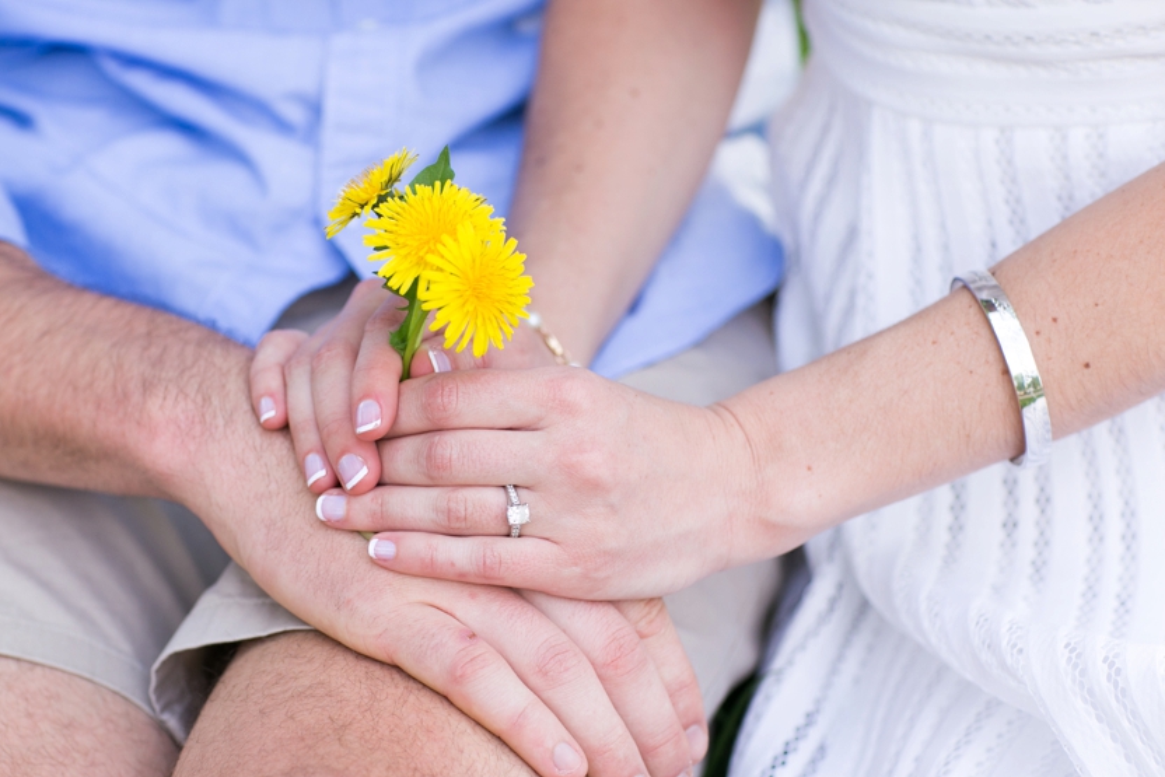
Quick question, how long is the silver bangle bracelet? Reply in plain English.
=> Around 6.3 centimeters long.
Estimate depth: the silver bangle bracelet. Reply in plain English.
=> 52.1 centimeters from the camera.
